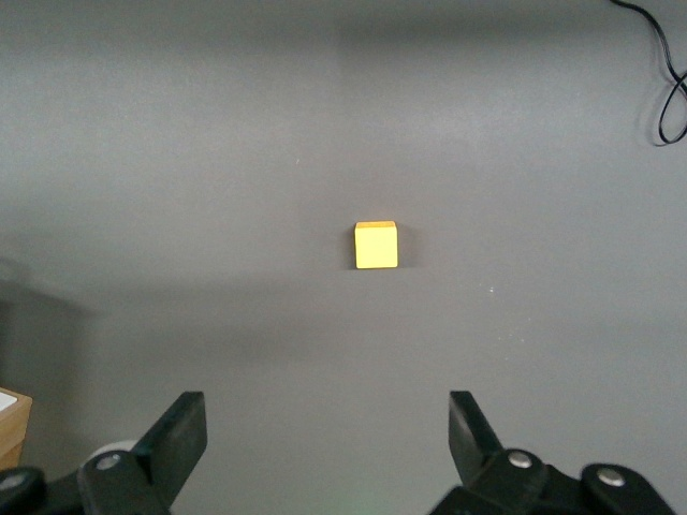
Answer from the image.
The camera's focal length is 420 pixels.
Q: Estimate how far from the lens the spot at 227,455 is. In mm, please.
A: 641 millimeters
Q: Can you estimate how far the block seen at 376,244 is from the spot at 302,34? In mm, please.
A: 271 millimeters
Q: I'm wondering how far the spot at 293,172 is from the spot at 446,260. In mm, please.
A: 232 millimeters
